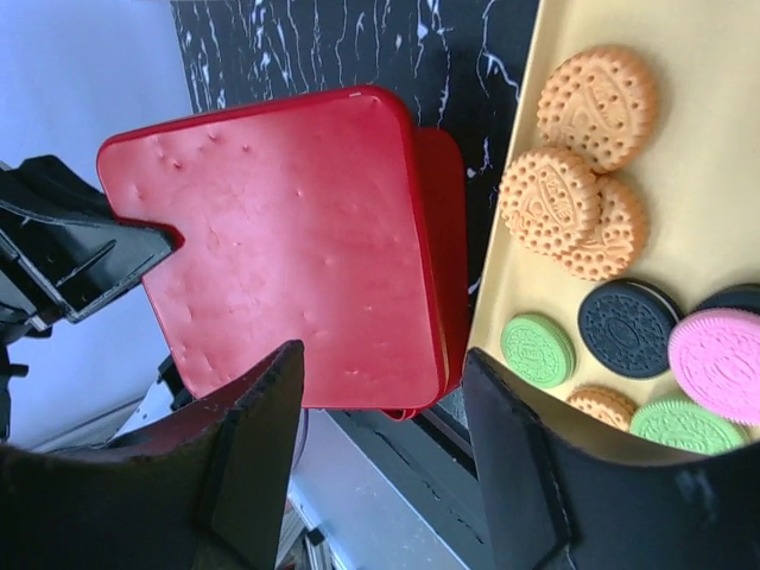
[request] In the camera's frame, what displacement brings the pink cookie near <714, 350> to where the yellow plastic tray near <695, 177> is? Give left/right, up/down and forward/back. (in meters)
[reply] left by 0.008 / up by 0.065 / back by 0.001
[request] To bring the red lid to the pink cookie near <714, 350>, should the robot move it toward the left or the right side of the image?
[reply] right
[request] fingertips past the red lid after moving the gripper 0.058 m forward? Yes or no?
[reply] No
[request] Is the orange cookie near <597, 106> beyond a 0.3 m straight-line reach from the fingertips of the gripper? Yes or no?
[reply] No
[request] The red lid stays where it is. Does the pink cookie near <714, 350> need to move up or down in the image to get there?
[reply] up
